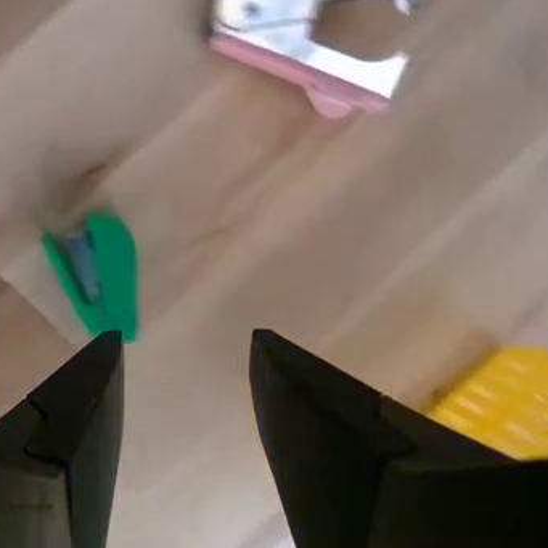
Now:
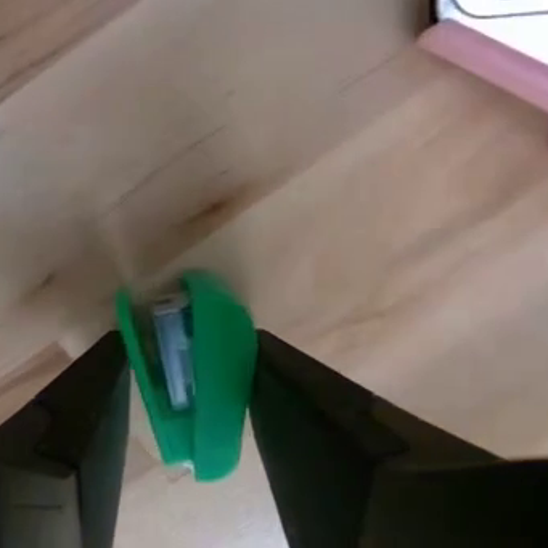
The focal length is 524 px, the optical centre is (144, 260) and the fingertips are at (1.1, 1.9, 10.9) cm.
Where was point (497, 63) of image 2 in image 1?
[257, 57]
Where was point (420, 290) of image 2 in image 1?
[244, 212]
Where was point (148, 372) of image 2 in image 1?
[70, 277]
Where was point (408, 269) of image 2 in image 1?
[234, 198]
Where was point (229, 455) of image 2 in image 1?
[131, 327]
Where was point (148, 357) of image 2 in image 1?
[70, 268]
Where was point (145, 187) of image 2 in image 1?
[48, 157]
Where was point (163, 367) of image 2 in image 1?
[77, 273]
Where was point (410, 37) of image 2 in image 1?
[204, 44]
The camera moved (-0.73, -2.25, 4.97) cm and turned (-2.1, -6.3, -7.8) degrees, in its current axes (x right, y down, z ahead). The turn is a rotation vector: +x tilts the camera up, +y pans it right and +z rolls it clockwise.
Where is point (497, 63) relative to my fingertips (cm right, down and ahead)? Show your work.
Same point in image 1: (257, 57)
Lens distortion: small
Corrected for the turn = (257, 57) rotated by (2.1, 6.3, 7.8) degrees = (351, 50)
Parallax in x = 351 - 497 = -146 px
Pixels from centre = 351 - 144 = 207 px
Depth = (focal length × move right - pixels from centre × move ahead) / parallax = (524 × (-0.73) - 207 × 4.97) / (-146) = (-382.52 - 1028.79) / (-146) = -1411.31 / (-146) = 9.7 cm
Right of the camera = (x - centre x) × depth / focal length = (497 - 144) × 9.7 / 524 = 6.5 cm
Down from the camera = (y - centre y) × depth / focal length = (63 - 260) × 9.7 / 524 = -3.6 cm
From the fingertips = (right, down, depth) - fingertips = (6.5, -3.6, 9.7) - (1.1, 1.9, 10.9) = (5.4, -5.5, -1.2) cm
Between the fingers? no
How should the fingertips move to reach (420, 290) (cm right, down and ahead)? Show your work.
Same point in image 1: (244, 212)
Lens distortion: small
Corrected for the turn = (244, 212) rotated by (2.1, 6.3, 7.8) degrees = (313, 209)
Parallax in x = 313 - 420 = -107 px
Pixels from centre = 313 - 144 = 169 px
Depth = (focal length × move right - pixels from centre × move ahead) / parallax = (524 × (-0.73) - 169 × 4.97) / (-107) = (-382.52 - 839.93) / (-107) = -1222.45 / (-107) = 11.4 cm
Right of the camera = (x - centre x) × depth / focal length = (420 - 144) × 11.4 / 524 = 6.0 cm
Down from the camera = (y - centre y) × depth / focal length = (290 - 260) × 11.4 / 524 = 0.7 cm
From the fingertips = (right, down, depth) - fingertips = (6.0, 0.7, 11.4) - (1.1, 1.9, 10.9) = (4.9, -1.2, 0.5) cm
Between the fingers? maybe
